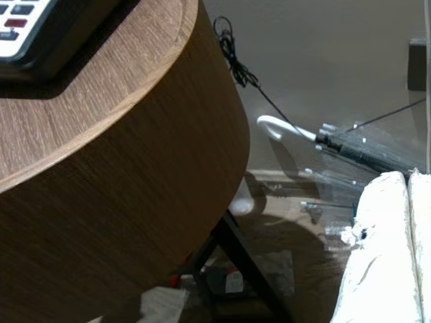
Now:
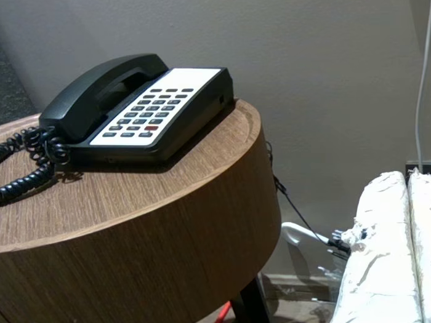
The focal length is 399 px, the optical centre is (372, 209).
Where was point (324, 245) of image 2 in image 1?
[311, 142]
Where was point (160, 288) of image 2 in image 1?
[84, 265]
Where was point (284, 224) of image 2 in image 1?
[259, 120]
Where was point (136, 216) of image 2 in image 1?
[4, 191]
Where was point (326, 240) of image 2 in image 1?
[312, 137]
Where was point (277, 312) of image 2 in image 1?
[266, 210]
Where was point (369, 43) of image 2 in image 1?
out of view
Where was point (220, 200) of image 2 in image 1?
[145, 142]
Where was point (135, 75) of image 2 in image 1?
out of view
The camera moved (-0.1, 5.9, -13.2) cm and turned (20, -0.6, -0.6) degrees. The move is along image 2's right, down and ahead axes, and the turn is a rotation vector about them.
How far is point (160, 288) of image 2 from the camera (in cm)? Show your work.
Same point in image 1: (84, 265)
Lens distortion: too large to triangulate
Depth ≈ 39.8 cm
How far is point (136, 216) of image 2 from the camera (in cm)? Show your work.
Same point in image 1: (4, 191)
Lens distortion: too large to triangulate
Depth ≈ 35.0 cm
